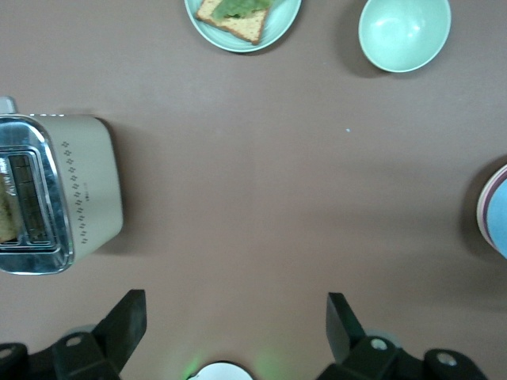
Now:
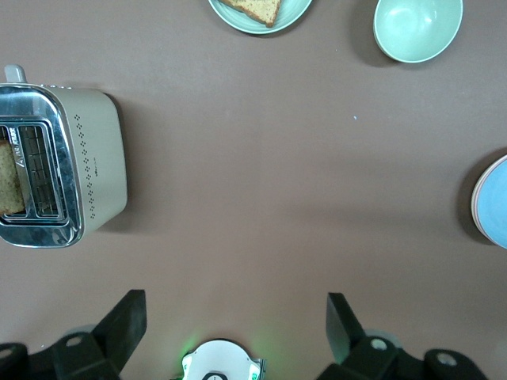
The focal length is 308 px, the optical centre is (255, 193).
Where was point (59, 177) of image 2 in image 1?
[47, 204]
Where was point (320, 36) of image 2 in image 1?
[307, 51]
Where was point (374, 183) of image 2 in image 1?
[372, 196]
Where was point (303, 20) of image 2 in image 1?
[289, 35]
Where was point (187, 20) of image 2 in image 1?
[174, 42]
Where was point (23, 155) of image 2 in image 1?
[14, 184]
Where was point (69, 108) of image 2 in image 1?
[56, 135]
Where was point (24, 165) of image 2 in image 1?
[15, 193]
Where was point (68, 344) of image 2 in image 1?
on the gripper
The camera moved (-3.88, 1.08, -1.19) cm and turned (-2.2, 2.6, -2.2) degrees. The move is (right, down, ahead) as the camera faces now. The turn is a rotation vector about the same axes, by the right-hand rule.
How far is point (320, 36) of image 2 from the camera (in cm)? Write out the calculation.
In image 1: (307, 51)
Lens distortion: small
Without the rotation = (307, 51) rotated by (2.2, -2.6, 2.2) degrees = (299, 39)
Parallax in x = 299 − 320 = -21 px
Pixels from centre = 299 − 255 = 44 px
Depth = (focal length × move right − pixels from centre × move ahead) / parallax = (308 × (-3.88) − 44 × (-1.19)) / (-21) = (-1195.04 − (-52.36)) / (-21) = -1142.68 / (-21) = 54.4 cm
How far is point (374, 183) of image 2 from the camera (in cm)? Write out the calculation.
In image 1: (372, 196)
Lens distortion: small
Without the rotation = (372, 196) rotated by (2.2, -2.6, 2.2) degrees = (356, 188)
Parallax in x = 356 − 374 = -18 px
Pixels from centre = 356 − 255 = 101 px
Depth = (focal length × move right − pixels from centre × move ahead) / parallax = (308 × (-3.88) − 101 × (-1.19)) / (-18) = (-1195.04 − (-120.19)) / (-18) = -1074.85 / (-18) = 59.7 cm
